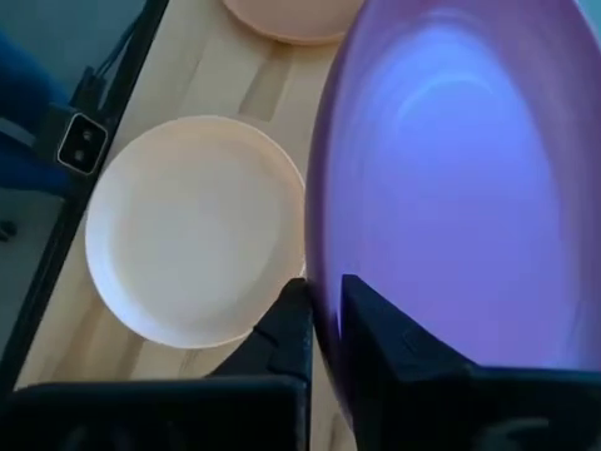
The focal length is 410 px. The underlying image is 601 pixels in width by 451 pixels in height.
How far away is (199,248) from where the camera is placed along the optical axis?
33.8 cm

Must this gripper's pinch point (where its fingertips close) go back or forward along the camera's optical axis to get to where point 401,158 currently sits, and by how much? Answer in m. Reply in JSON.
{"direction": "forward", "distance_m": 0.027}

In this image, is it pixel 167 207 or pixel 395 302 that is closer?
pixel 395 302

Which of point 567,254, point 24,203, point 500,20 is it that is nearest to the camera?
point 500,20

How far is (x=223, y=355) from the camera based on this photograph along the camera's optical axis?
1.065 feet

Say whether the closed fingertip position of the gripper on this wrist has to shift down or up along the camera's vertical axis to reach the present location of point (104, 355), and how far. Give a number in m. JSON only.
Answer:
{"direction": "down", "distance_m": 0.090}

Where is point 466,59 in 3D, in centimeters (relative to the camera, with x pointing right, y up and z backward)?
(6.2, 6.2, -15.3)

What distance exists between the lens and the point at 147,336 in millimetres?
313

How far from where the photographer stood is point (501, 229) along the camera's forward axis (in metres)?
0.163

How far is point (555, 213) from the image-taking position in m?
0.181

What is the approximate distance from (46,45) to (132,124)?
51.12 inches

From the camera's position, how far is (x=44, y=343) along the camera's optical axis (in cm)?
33.7

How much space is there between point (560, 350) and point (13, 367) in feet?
1.306

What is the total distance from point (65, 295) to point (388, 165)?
0.323m

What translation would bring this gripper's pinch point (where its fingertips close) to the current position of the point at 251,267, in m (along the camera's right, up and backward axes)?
(-0.047, -0.015, -0.222)

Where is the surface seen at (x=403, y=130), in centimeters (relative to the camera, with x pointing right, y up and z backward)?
(3.4, 3.2, -13.7)

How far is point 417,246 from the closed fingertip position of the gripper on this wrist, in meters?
0.047

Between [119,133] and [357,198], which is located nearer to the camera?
[357,198]

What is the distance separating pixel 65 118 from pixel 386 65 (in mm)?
295

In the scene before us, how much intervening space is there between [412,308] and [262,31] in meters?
0.307

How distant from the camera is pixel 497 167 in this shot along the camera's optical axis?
163mm

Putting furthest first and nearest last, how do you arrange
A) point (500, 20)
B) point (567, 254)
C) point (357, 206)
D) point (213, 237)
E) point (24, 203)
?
point (24, 203) → point (213, 237) → point (567, 254) → point (500, 20) → point (357, 206)

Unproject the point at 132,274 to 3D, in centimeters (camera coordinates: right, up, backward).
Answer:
(-14.3, -4.2, -33.7)

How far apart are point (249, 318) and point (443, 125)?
0.214 m

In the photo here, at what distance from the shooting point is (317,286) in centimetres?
9.4

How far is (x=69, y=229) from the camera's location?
0.346 meters

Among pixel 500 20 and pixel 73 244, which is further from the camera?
pixel 73 244
